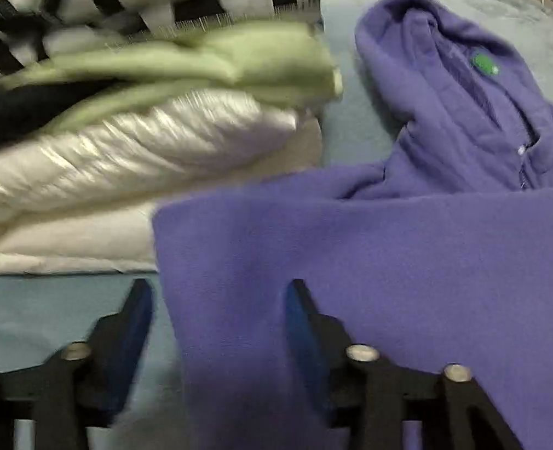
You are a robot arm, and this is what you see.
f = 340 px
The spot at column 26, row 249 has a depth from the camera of 19 centimetres.
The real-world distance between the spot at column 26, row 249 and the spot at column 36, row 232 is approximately 2 centimetres.
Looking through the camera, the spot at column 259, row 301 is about 16 centimetres away.
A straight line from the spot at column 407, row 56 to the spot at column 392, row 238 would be 22 centimetres long.
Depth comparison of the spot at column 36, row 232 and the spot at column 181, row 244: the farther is the spot at column 36, row 232.
